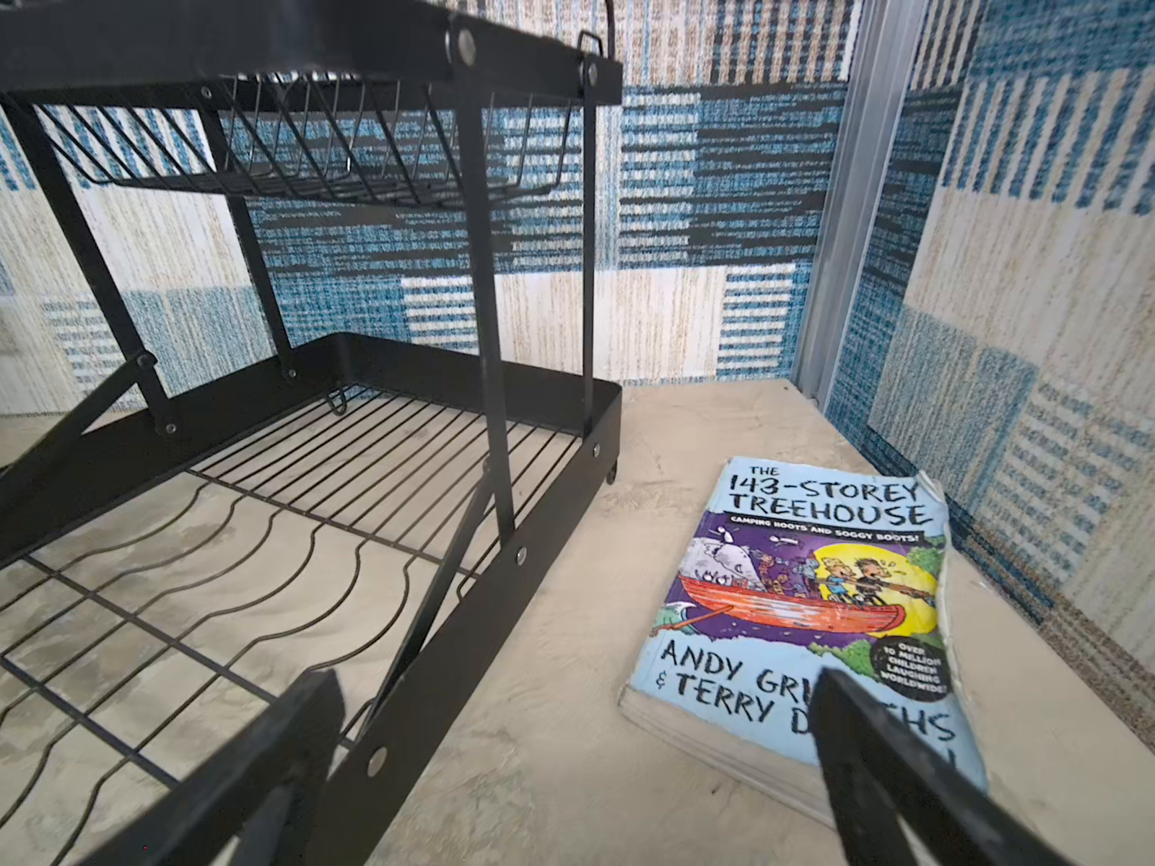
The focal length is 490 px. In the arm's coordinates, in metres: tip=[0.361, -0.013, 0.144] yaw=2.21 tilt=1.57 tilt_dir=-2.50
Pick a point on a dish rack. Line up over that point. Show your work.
Dish rack: pixel (281, 551)
Where the gripper would land: below the picture
Offset right in the picture ≈ -0.192 m
Offset up in the picture ≈ 0.180 m
Picture right, in the arm's axes = (cos(yaw), sin(yaw)) = (cos(2.21), sin(2.21)) = (-0.597, 0.803)
Picture up, in the arm's axes = (-sin(yaw), cos(yaw)) = (-0.803, -0.597)
Move = offset right · picture right + offset up · picture up = -0.192 · (-0.597, 0.803) + 0.180 · (-0.803, -0.597) = (-0.030, -0.262) m
New position = tip + move = (0.361, -0.013) + (-0.030, -0.262) = (0.331, -0.275) m
Length of the move = √((-0.030)² + (-0.262)²) = 0.264 m
Lined up before the move (within 0.02 m)? 0.264 ≥ 0.02, so no
